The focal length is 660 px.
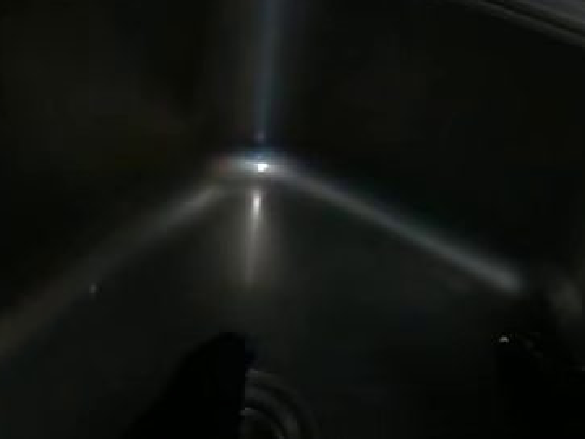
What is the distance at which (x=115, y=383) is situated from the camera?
0.384 metres

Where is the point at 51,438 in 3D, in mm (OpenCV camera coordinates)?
(-130, 118, 353)

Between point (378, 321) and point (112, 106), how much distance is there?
0.699 feet

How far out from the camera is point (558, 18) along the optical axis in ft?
1.256

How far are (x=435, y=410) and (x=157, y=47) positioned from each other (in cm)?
27.4

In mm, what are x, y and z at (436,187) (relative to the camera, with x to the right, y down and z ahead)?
(102, -23, 467)

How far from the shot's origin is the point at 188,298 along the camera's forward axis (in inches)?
17.17

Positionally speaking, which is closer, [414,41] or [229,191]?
[414,41]

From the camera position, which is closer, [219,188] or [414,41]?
[414,41]

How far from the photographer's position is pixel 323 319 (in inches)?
17.12

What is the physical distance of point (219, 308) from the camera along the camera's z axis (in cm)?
43.5

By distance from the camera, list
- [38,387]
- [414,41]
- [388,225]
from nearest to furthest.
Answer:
[38,387], [414,41], [388,225]

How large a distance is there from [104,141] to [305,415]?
0.202 m

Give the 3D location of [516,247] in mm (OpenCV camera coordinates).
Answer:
(155, 19, 451)

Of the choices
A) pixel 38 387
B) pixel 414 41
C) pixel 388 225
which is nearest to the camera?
pixel 38 387

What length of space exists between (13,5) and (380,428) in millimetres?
294

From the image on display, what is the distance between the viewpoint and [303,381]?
1.321 feet

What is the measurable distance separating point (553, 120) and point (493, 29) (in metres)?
0.065

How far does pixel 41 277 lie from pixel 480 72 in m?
0.296

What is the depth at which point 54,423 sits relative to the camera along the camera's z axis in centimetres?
35.9

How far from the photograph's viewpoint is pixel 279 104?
0.474 metres

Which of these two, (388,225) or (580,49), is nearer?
(580,49)

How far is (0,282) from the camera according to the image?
383mm
